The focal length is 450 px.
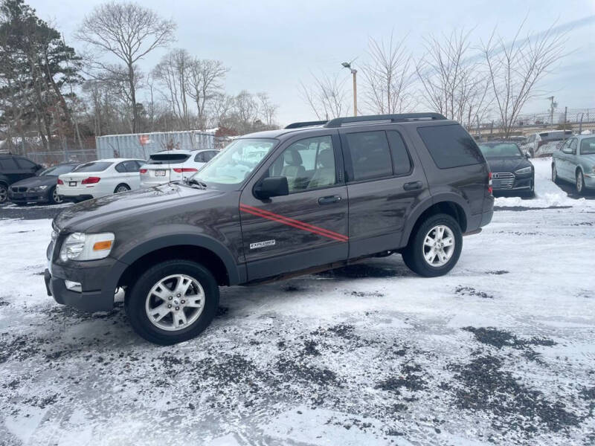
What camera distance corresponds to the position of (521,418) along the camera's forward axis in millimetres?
2721

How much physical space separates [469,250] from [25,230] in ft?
30.5

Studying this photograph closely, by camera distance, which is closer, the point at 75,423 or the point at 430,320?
the point at 75,423

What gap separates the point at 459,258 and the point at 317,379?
135 inches

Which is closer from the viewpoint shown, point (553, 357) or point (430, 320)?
point (553, 357)

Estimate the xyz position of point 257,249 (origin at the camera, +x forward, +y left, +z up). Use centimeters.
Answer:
(416, 37, -25)

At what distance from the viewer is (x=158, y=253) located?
3863 mm

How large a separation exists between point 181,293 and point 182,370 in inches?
25.7

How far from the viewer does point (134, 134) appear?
29.2 m

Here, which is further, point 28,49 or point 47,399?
point 28,49

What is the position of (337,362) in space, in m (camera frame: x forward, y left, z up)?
(3.46, -0.31, -1.08)

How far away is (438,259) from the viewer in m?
5.37

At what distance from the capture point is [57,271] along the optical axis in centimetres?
370

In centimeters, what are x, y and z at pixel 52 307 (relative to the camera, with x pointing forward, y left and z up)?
(501, 276, -95)

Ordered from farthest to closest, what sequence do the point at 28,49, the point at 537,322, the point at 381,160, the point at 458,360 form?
the point at 28,49
the point at 381,160
the point at 537,322
the point at 458,360

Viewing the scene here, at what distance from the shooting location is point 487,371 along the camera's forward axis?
10.7ft

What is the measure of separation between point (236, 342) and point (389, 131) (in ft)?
9.33

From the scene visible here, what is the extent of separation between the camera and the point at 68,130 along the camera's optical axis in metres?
39.0

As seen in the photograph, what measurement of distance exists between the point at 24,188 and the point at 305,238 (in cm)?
1349

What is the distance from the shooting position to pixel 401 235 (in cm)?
502

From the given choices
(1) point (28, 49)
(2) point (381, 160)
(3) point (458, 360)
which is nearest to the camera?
(3) point (458, 360)

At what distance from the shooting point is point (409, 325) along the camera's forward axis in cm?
405

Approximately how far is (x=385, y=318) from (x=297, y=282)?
1.50 m
